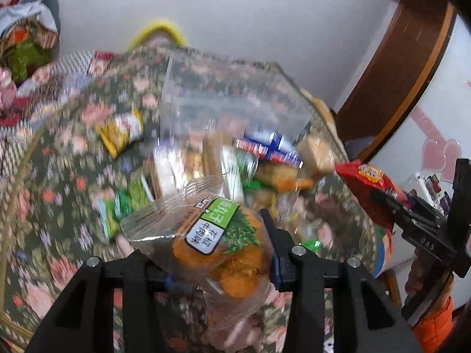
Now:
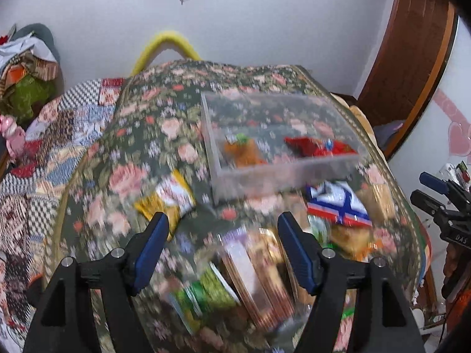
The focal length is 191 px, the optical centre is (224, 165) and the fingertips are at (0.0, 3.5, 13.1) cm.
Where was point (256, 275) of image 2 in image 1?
[171, 173]
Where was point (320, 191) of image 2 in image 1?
[254, 130]
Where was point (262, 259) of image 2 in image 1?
[181, 164]
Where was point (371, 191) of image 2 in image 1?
[306, 140]
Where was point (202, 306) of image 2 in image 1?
[122, 208]
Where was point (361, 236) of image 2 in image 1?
[288, 174]
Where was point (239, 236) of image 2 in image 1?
[166, 143]
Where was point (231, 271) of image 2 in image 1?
[152, 170]
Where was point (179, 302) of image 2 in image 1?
[106, 205]
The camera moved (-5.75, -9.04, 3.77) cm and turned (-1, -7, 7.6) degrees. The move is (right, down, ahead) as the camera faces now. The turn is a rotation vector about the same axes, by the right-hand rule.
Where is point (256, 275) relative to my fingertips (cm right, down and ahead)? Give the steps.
Match in image 1: (171, 173)
Lens distortion: too large to triangulate
Depth by eye ≈ 15.6 cm
Right of the camera ≈ 3.0 cm
Down from the camera ≈ 10.4 cm
From the fingertips = (right, down, depth) − fingertips = (3.0, 10.4, 15.6) − (0.0, 3.5, 13.1) = (3.0, 6.9, 2.5) cm
If I closed now, would that point be between the fingertips? no
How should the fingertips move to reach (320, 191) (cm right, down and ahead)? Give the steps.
Match in image 1: (254, 130)
Lens distortion: large, but it has little effect on this depth
Without the rotation = (254, 130) rotated by (1, 7, -7.6) degrees = (273, 120)
Disparity in y = 120 − 191 = -71 px
Pixels from centre = 120 − 165 = -45 px
Depth = (focal length × move down − pixels from centre × move ahead) / disparity = (191 × (-9.04) − (-45) × 3.77) / (-71) = (-1726.64 − (-169.65)) / (-71) = -1556.99 / (-71) = 21.9 cm
Right of the camera ≈ 12.2 cm
Down from the camera ≈ 3.3 cm
From the fingertips = (right, down, depth) − fingertips = (12.2, 3.3, 21.9) − (0.0, 3.5, 13.1) = (12.2, -0.2, 8.8) cm
If I closed now, would that point be between the fingertips? no
